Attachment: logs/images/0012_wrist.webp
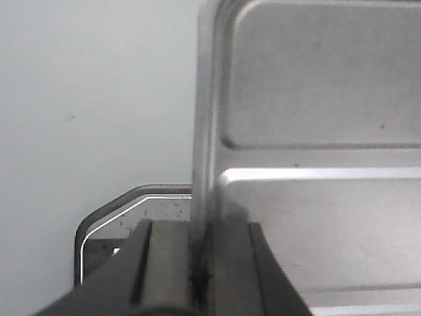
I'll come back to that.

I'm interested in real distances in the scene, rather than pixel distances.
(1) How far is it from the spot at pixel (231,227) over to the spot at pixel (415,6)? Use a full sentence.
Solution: Taking depth into account, the spot at pixel (231,227) and the spot at pixel (415,6) are 76 mm apart.
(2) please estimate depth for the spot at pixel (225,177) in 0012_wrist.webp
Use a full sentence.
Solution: From where the picture was taken, the spot at pixel (225,177) in 0012_wrist.webp is about 123 mm away.
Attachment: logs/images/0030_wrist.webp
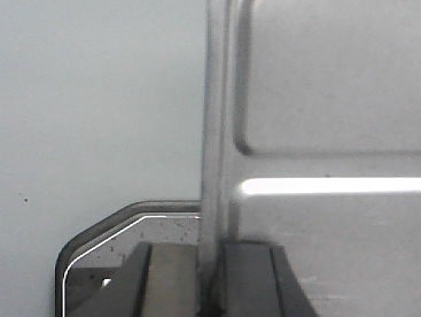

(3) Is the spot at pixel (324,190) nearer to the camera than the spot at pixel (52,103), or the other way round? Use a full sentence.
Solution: In this photo, of the spot at pixel (52,103) and the spot at pixel (324,190), the one closer to the camera is the spot at pixel (324,190).
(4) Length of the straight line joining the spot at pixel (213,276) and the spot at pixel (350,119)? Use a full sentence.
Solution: The estimated distance from the spot at pixel (350,119) to the spot at pixel (213,276) is 44 mm.
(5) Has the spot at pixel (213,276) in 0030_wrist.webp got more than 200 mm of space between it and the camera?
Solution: no
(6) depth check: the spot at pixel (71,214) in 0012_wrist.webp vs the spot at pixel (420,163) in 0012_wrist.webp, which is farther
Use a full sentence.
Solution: Comparing the spot at pixel (71,214) in 0012_wrist.webp with the spot at pixel (420,163) in 0012_wrist.webp, the object at greater depth is the spot at pixel (71,214) in 0012_wrist.webp.
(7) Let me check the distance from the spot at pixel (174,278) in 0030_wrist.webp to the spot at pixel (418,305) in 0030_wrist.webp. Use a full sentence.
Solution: The spot at pixel (174,278) in 0030_wrist.webp and the spot at pixel (418,305) in 0030_wrist.webp sit about 68 mm from each other.
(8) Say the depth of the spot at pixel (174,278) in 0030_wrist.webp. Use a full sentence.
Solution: The spot at pixel (174,278) in 0030_wrist.webp sits 105 mm from the camera.
